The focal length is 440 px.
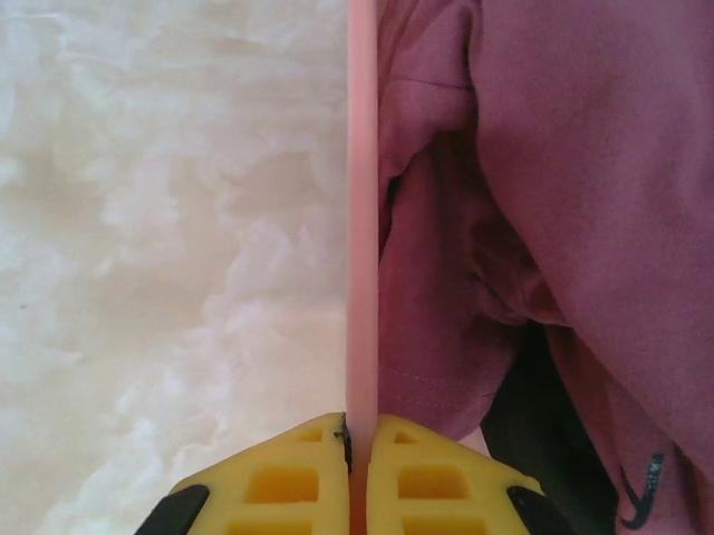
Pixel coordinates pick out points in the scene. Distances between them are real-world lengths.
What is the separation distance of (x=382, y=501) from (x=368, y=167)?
0.178 feet

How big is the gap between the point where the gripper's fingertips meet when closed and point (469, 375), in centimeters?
5.3

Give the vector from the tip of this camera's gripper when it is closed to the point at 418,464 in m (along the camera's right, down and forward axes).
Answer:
(0.009, -0.004, -0.023)

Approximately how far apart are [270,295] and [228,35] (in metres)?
0.108

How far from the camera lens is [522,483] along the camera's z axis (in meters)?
0.064

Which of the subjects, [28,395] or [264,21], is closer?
[28,395]

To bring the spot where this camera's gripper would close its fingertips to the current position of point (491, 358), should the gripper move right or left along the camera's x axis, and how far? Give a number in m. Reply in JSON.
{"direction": "right", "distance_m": 0.041}

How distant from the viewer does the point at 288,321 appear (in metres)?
0.166

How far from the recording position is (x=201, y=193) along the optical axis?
169mm

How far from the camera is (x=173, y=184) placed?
168 mm

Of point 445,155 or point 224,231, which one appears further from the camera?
point 224,231

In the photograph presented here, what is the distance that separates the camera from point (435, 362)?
0.434 ft

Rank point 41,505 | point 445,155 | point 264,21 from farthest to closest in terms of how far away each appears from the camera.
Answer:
point 264,21
point 41,505
point 445,155

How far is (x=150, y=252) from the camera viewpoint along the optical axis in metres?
0.165

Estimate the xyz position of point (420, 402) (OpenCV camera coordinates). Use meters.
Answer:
(0.019, 0.039, 0.132)

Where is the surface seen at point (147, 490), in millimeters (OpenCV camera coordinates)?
(-75, 78, 155)

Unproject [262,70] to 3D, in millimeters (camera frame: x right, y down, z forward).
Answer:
(-38, -82, 177)

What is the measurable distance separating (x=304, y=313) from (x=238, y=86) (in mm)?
95

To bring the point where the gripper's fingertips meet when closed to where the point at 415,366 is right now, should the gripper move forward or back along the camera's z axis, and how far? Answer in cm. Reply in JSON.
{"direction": "forward", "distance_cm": 3.8}

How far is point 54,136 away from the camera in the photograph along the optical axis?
166 millimetres

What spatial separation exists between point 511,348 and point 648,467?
0.151 ft

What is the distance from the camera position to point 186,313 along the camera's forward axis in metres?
0.163

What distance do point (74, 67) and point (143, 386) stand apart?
12.7 cm

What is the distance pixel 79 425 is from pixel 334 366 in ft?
0.306

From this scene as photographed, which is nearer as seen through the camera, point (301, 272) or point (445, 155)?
point (445, 155)

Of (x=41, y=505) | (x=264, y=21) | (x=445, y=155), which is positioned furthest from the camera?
(x=264, y=21)

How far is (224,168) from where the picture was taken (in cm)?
17.1
